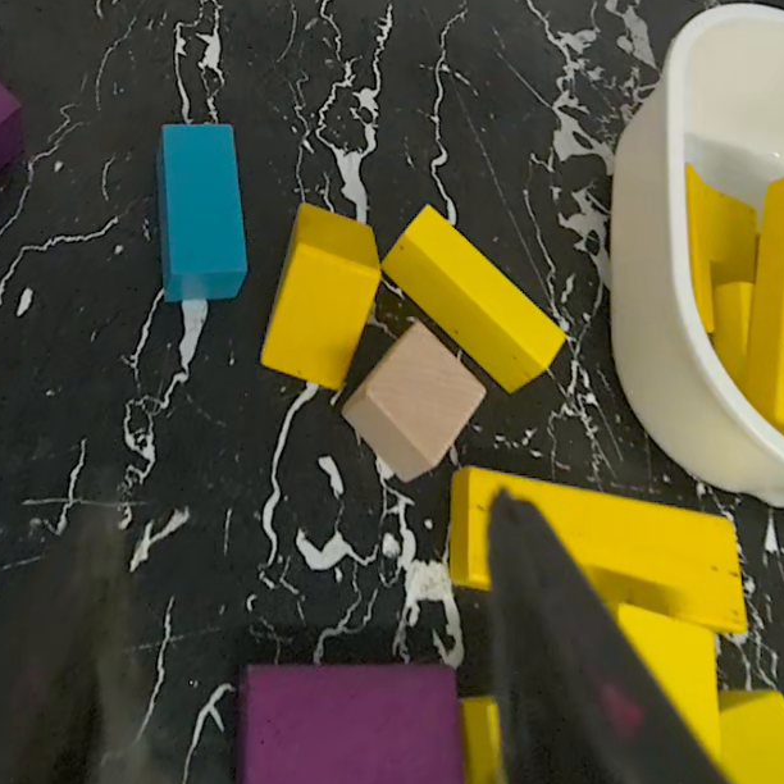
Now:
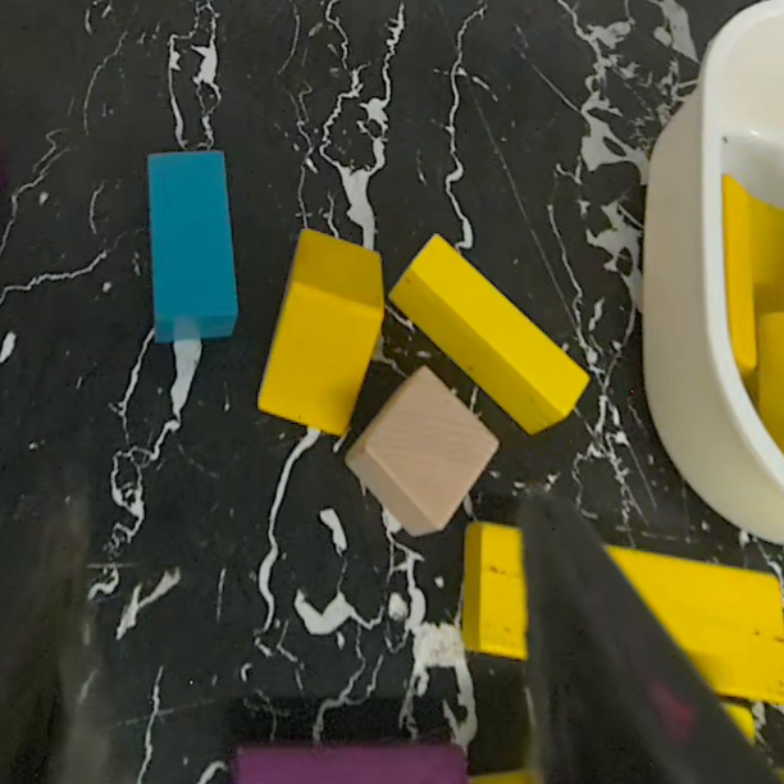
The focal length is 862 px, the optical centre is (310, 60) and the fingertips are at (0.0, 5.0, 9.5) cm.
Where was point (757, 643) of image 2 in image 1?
[715, 577]
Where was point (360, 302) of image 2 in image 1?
[362, 264]
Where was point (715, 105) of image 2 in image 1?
[677, 100]
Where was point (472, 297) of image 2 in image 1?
[461, 262]
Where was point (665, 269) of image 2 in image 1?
[632, 247]
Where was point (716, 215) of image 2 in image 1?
[680, 197]
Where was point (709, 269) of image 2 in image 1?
[675, 243]
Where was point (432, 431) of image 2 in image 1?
[426, 377]
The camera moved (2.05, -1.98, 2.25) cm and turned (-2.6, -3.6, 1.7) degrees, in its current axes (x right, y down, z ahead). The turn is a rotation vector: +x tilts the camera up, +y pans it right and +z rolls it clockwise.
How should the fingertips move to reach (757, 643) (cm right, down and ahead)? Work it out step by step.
Same point in image 1: (715, 577)
Lens distortion: small
Corrected for the turn = (715, 577) rotated by (2.6, 3.6, -1.7) degrees = (787, 528)
Shift in y = 528 − 643 = -115 px
Pixels from centre = 528 − 60 = 468 px
Depth = (focal length × move down − pixels from centre × move ahead) ÷ shift = (862 × (-1.98) − 468 × 2.25) ÷ (-115) = (-1706.76 − 1053) ÷ (-115) = -2759.76 ÷ (-115) = 24.0 cm
Right of the camera ≈ 12.5 cm
Down from the camera ≈ 15.3 cm
Offset = (right, down, depth) − fingertips = (12.5, 15.3, 24.0) − (0.0, 5.0, 9.5) = (12.5, 10.3, 14.5) cm
Between the fingers? no
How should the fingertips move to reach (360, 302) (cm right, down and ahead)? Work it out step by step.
Same point in image 1: (362, 264)
Lens distortion: small
Corrected for the turn = (362, 264) rotated by (2.6, 3.6, -1.7) degrees = (421, 222)
Shift in y = 222 − 302 = -80 px
Pixels from centre = 222 − 60 = 162 px
Depth = (focal length × move down − pixels from centre × move ahead) ÷ shift = (862 × (-1.98) − 162 × 2.25) ÷ (-80) = (-1706.76 − 364.5) ÷ (-80) = -2071.26 ÷ (-80) = 25.9 cm
Right of the camera ≈ 1.5 cm
Down from the camera ≈ 6.8 cm
Offset = (right, down, depth) − fingertips = (1.5, 6.8, 25.9) − (0.0, 5.0, 9.5) = (1.5, 1.8, 16.4) cm
Between the fingers? no
